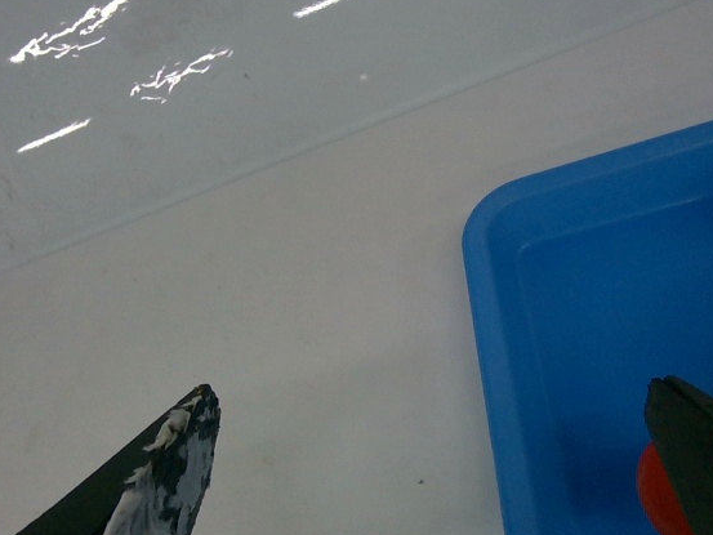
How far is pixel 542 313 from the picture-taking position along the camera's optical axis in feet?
0.84

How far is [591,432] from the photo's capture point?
0.712 ft

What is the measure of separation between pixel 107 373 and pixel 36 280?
172mm

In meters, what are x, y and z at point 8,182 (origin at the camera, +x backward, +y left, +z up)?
(-0.492, 0.315, 0.077)

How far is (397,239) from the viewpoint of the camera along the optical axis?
0.33 meters

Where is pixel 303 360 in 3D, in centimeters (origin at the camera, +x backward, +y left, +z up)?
(-31.2, 3.1, -5.5)

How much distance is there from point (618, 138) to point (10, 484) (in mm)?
458

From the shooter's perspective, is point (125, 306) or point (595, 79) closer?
point (595, 79)

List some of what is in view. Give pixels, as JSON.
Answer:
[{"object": "red cap", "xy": [663, 509]}]

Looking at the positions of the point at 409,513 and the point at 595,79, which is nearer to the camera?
the point at 409,513

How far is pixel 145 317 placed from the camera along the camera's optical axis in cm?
39.9

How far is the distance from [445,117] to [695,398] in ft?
1.03

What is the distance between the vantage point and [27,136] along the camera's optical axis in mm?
465

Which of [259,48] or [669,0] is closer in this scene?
[669,0]

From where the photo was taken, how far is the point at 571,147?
306 mm

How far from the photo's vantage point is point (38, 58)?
429 mm

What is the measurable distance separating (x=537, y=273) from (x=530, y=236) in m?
0.02

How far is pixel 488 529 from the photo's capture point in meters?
0.22
